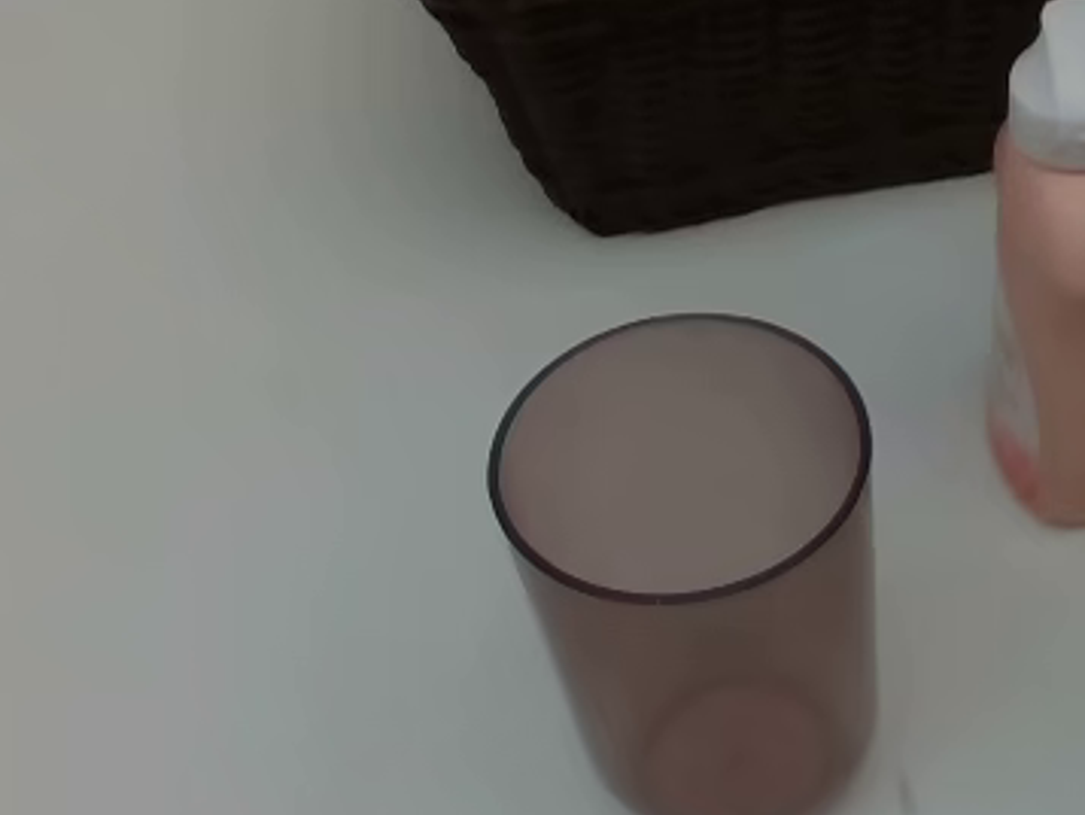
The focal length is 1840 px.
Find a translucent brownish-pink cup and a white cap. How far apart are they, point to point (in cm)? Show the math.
Translucent brownish-pink cup: pixel (682, 460), depth: about 38.2 cm
White cap: pixel (1083, 83), depth: about 36.4 cm
Difference across the image: about 10.7 cm
Depth difference = 38.2 - 36.4 = 1.8 cm
Straight-line distance = sqrt(difference across the image^2 + depth difference^2) = sqrt(10.7^2 + 1.8^2) = 10.9 cm
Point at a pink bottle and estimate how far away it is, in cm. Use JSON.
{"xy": [1083, 202], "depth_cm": 37.5}
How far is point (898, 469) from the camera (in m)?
0.47
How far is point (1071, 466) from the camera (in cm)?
43.7
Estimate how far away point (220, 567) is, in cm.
46.1
